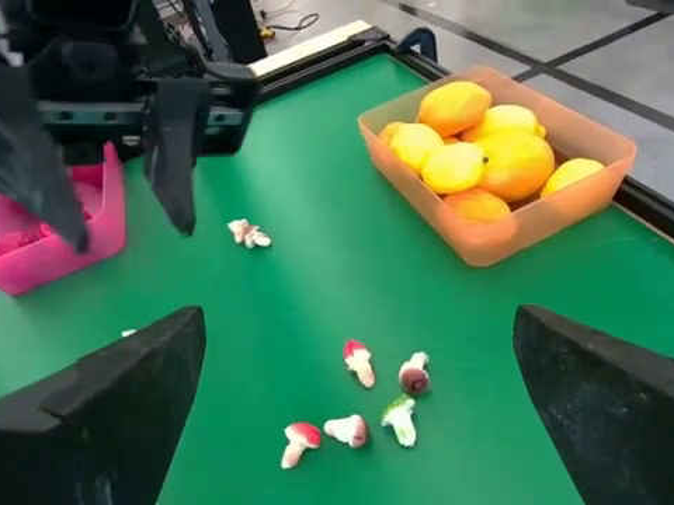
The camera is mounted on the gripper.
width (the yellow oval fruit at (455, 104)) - 74 mm
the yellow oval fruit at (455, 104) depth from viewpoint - 505 mm
